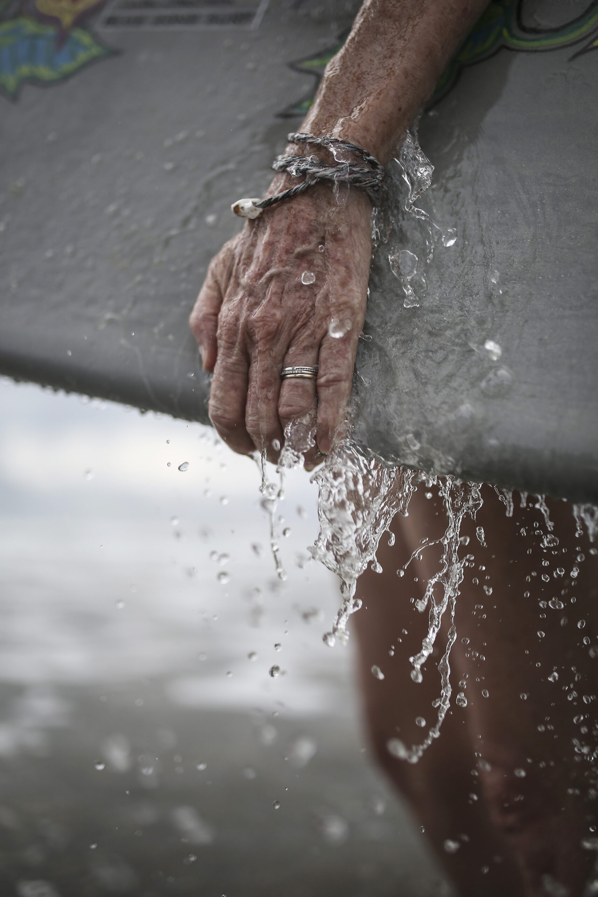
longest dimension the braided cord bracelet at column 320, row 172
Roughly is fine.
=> It's about 79 mm long.
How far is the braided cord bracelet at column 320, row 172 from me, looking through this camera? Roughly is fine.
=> I'd say 467 mm.
